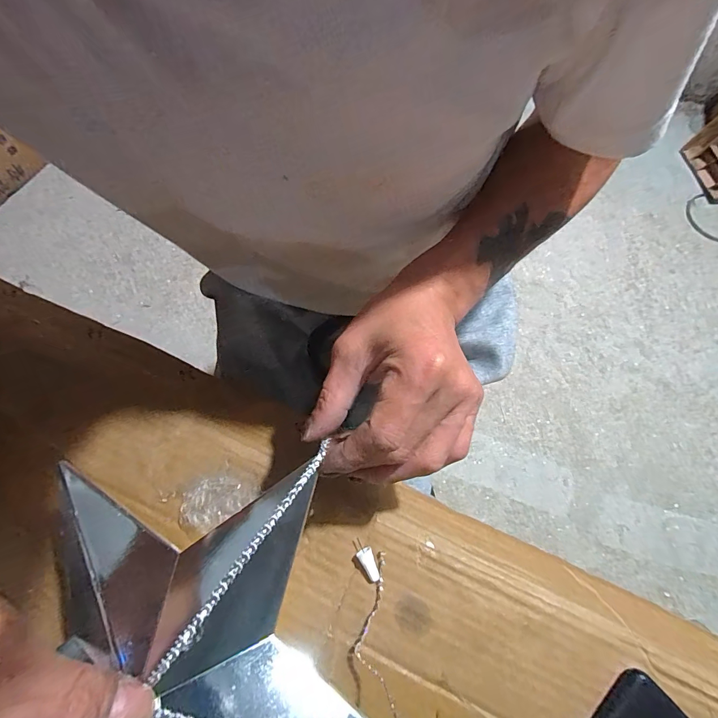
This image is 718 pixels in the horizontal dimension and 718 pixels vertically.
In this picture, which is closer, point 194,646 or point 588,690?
point 194,646

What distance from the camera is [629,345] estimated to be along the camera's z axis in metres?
1.15

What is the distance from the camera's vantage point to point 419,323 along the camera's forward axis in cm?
23.2

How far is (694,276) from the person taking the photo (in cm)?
121.7

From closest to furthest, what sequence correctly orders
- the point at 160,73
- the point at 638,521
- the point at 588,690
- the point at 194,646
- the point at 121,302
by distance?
the point at 160,73 → the point at 194,646 → the point at 588,690 → the point at 638,521 → the point at 121,302

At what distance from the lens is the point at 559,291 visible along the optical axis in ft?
3.89

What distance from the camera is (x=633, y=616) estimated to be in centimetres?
29.4

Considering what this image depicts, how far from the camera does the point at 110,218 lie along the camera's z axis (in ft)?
3.98

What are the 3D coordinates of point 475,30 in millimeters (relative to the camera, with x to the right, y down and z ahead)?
(46, -130, 155)

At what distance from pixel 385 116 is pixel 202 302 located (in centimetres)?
108.0

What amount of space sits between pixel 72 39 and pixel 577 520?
4.003 ft

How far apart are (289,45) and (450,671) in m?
0.37

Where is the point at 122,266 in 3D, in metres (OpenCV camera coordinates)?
(-0.710, -0.276, 1.175)

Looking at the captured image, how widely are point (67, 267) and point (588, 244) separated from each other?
1.60 m

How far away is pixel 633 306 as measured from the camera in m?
1.18

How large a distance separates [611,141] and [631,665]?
354mm

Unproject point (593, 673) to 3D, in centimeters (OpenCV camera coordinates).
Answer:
(16.3, 21.9, 27.2)

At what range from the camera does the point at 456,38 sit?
155 millimetres

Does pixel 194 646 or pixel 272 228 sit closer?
pixel 194 646

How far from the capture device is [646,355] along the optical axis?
114.6 centimetres

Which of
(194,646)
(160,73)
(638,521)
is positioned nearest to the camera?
(160,73)

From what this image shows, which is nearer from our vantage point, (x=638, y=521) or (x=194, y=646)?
(x=194, y=646)

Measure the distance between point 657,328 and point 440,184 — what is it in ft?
4.12
